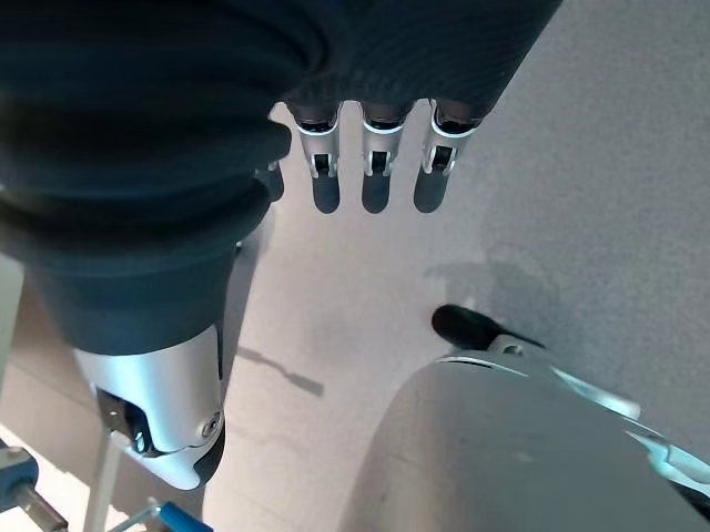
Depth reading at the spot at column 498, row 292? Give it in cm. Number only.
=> 60.6
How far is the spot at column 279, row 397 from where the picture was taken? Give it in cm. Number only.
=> 81.6
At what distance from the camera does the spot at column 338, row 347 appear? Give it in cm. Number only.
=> 73.4
